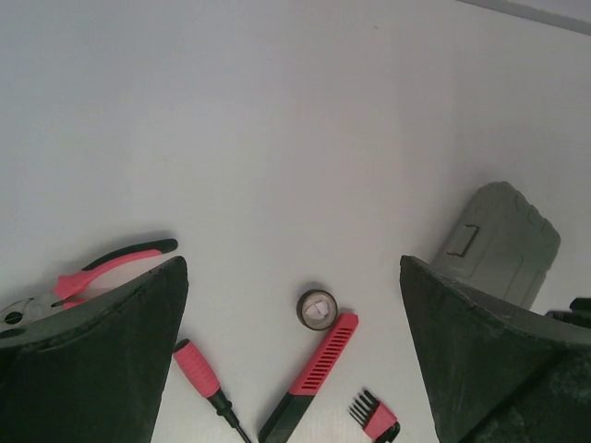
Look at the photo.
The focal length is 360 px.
Looking at this photo directly, which side of the picture is the grey case at pixel (500, 249) on, left or right?
[1] right [2] left
1
Should a rope on the grey case at pixel (500, 249) be pulled rightwards to centre it in the frame?
[1] yes [2] no
2
